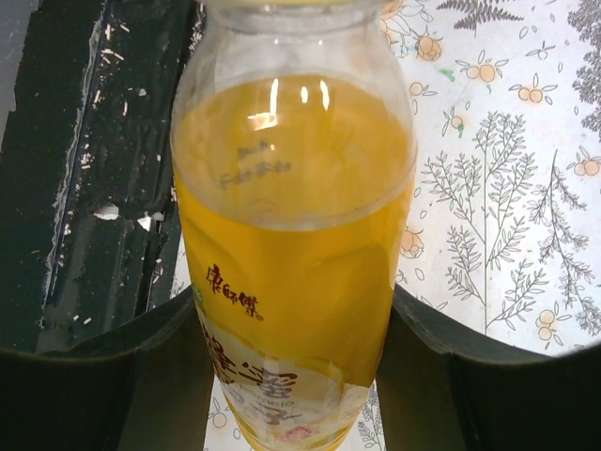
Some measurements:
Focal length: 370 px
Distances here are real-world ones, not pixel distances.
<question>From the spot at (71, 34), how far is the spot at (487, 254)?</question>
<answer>33.8cm</answer>
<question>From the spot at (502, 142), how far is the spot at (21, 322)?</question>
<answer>34.9cm</answer>
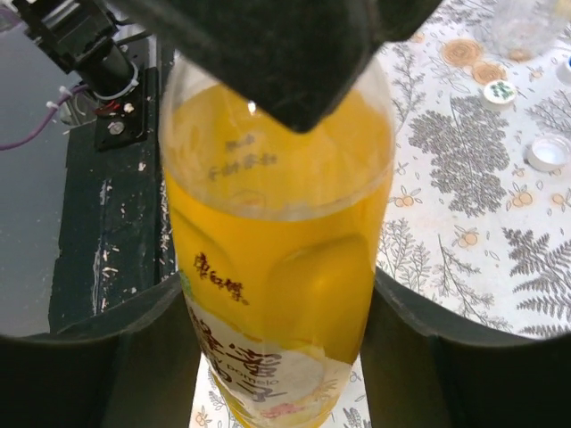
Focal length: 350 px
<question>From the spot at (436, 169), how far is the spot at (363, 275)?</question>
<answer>28.3cm</answer>
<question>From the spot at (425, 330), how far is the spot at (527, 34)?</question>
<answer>42.5cm</answer>
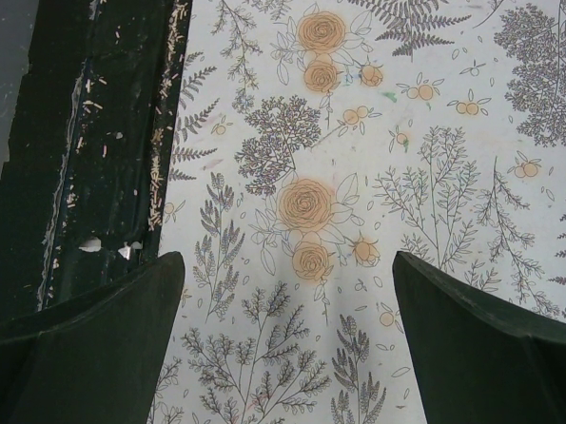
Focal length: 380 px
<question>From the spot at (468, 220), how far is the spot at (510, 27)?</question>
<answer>16.2cm</answer>
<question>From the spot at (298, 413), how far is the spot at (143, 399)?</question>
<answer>16.3cm</answer>
